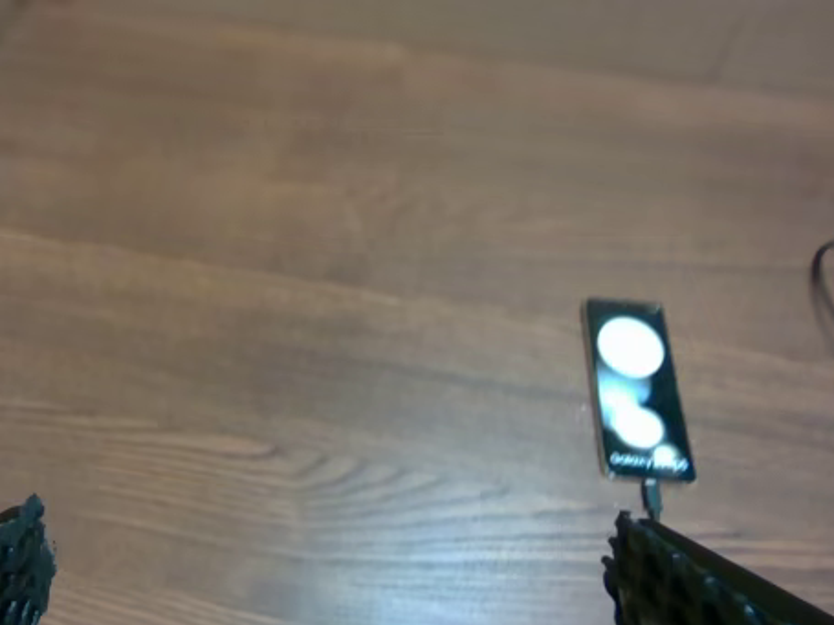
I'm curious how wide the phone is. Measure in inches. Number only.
2.9

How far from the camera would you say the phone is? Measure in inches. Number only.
18.7

